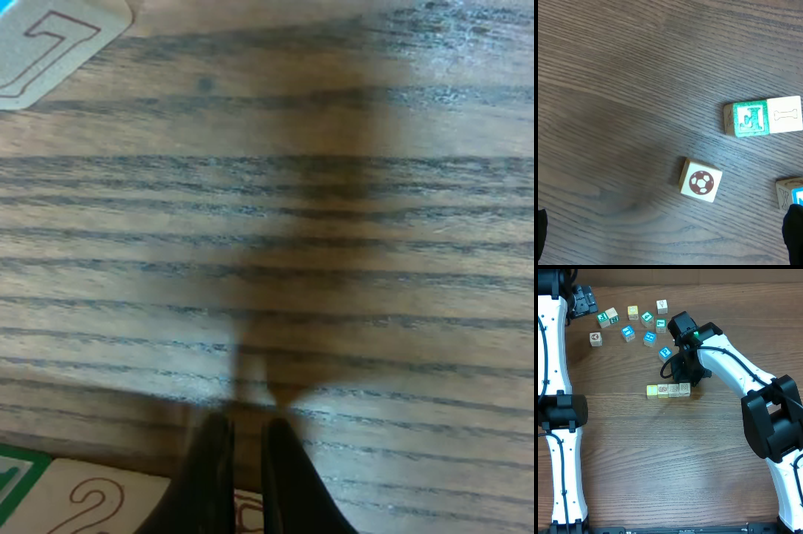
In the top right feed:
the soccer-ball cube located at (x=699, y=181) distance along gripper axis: 10 cm
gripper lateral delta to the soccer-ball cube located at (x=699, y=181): 4 cm right
